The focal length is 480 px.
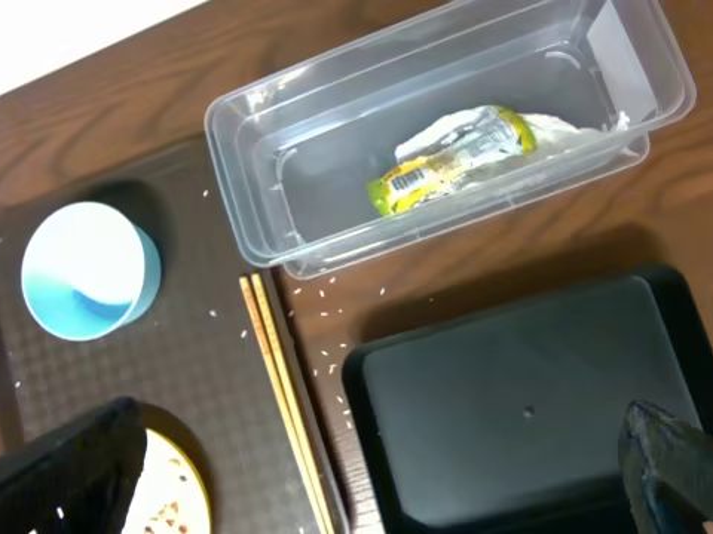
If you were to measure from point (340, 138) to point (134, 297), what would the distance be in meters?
0.227

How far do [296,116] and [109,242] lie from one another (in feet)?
0.702

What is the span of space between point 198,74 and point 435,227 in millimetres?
277

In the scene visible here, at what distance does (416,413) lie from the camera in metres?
0.404

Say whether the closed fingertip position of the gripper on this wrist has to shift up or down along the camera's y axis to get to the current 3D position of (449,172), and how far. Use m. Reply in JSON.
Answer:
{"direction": "up", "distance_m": 0.109}

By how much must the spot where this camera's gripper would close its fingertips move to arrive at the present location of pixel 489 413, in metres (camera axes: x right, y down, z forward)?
(0.106, 0.086, 0.298)

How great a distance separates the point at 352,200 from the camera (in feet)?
1.416

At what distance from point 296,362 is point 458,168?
0.214 metres

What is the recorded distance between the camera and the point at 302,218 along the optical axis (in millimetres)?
438

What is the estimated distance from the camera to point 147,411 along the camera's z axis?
1.476 feet

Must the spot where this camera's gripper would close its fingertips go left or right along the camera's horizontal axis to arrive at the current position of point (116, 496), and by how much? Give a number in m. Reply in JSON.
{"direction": "left", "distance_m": 0.047}

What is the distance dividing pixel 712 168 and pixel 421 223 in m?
0.242

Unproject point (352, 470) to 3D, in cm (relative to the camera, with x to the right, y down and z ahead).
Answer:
(-0.3, 17.5, 41.3)

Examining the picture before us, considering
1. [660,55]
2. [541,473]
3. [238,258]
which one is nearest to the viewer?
[660,55]

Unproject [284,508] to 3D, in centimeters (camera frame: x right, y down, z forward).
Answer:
(-6.2, 20.9, 41.9)

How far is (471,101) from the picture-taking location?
41.7 cm

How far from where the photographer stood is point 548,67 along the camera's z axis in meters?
0.407

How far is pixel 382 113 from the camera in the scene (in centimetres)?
43.1

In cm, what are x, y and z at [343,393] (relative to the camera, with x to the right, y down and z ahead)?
(-1.0, 11.0, 42.0)

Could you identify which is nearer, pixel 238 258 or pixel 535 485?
pixel 535 485

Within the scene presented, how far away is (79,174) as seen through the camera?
0.488 m

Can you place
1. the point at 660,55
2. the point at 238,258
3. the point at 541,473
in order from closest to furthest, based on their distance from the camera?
the point at 660,55, the point at 541,473, the point at 238,258

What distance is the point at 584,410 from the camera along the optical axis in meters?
0.379

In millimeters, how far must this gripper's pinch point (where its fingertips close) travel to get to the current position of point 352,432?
339

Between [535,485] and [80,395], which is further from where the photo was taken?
[80,395]

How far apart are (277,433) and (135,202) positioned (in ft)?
0.844

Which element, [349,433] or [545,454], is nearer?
[545,454]
